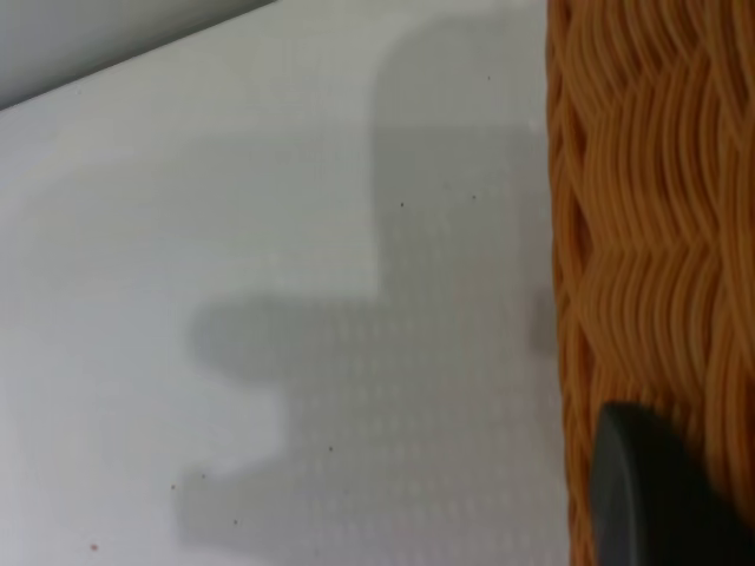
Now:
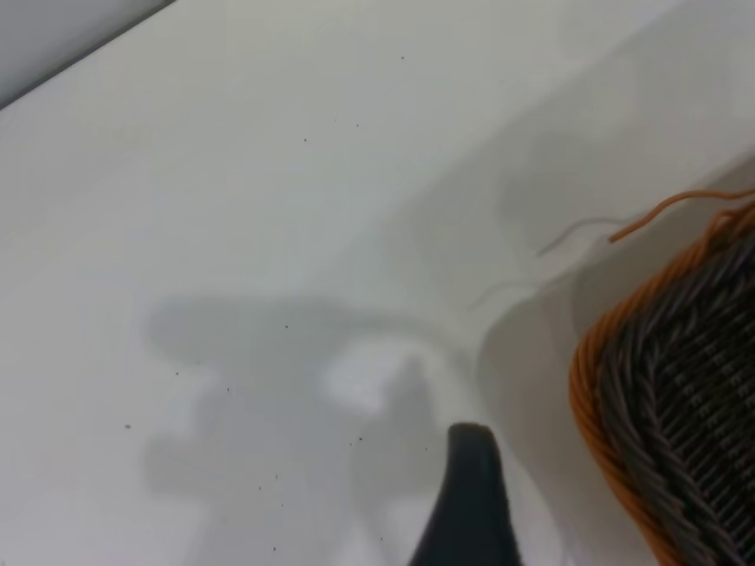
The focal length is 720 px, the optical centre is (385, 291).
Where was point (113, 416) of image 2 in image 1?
[51, 536]
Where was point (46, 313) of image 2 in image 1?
[0, 377]
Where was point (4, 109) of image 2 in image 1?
[16, 109]
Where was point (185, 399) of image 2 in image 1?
[150, 531]
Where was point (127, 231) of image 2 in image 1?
[130, 290]
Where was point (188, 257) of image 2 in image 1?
[198, 337]
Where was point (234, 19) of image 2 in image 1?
[322, 49]
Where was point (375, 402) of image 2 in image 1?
out of view
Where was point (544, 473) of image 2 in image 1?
out of view
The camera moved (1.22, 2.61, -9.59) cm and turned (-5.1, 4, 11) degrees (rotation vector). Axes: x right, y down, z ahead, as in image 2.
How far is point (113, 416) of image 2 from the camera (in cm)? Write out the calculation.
In image 1: (51, 536)
Lens distortion: small
Corrected for the turn = (51, 536) rotated by (5.1, -4, -11) degrees = (47, 537)
Disparity in y = 537 - 416 = 121 px
Pixels from centre = 537 - 291 = 246 px
Depth = (focal length * move down - pixels from centre * move ahead) / disparity = (720 * 2.61 - 246 * (-9.59)) / 121 = (1879.2 - (-2359.14)) / 121 = 4238.34 / 121 = 35.0 cm
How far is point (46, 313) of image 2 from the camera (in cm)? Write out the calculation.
In image 1: (0, 377)
Lens distortion: small
Corrected for the turn = (0, 377) rotated by (5.1, -4, -11) degrees = (-44, 394)
Disparity in x = -44 - 46 = -90 px
Pixels from centre = -44 - 385 = -429 px
Depth = (focal length * move right - pixels from centre * move ahead) / disparity = (720 * 1.22 - (-429) * (-9.59)) / (-90) = (878.4 - 4114.11) / (-90) = -3235.71 / (-90) = 36.0 cm
